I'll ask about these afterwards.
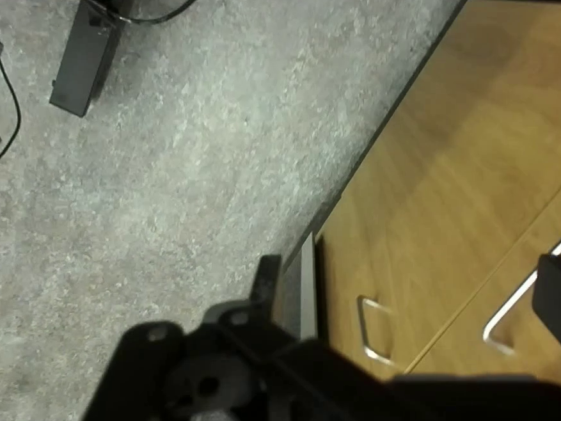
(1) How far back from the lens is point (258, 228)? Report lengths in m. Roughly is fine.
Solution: 1.19
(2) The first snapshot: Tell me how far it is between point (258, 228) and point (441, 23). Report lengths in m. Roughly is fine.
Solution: 0.63
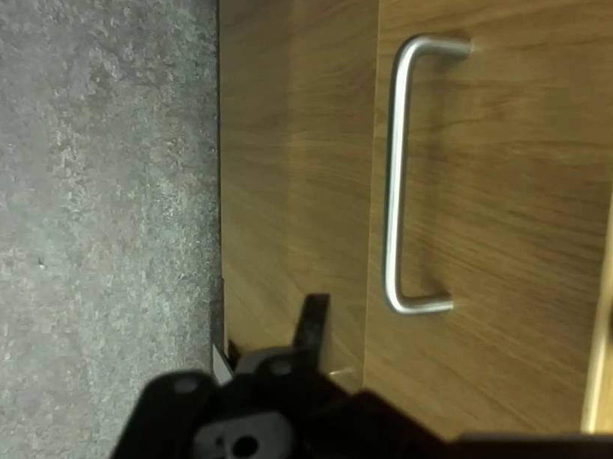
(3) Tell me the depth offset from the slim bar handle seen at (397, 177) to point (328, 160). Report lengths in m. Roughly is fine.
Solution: 0.25
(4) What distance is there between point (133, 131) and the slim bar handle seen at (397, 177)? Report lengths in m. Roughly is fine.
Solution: 0.79
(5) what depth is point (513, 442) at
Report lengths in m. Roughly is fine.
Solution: 0.09
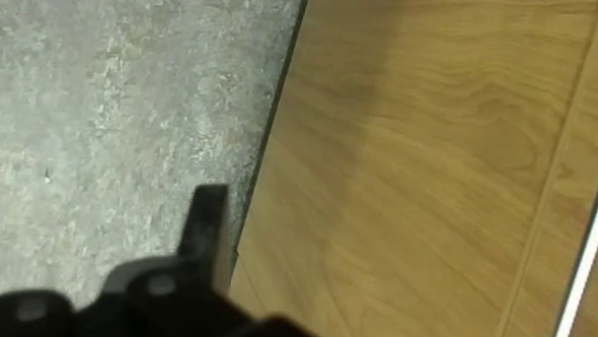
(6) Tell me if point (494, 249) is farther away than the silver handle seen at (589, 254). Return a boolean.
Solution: True
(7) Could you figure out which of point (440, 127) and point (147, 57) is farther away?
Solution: point (147, 57)
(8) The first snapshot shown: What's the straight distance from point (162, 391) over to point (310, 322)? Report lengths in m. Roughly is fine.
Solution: 0.66
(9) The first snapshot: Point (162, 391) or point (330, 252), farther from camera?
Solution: point (330, 252)
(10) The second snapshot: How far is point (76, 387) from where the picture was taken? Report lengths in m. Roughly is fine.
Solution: 0.96
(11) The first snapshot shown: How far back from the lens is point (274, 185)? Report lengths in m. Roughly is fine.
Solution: 1.14
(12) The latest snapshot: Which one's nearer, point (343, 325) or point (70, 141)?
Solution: point (343, 325)
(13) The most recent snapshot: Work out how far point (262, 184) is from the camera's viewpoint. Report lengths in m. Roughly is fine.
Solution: 0.91
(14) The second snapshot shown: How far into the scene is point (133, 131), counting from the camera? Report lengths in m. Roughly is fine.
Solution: 0.91
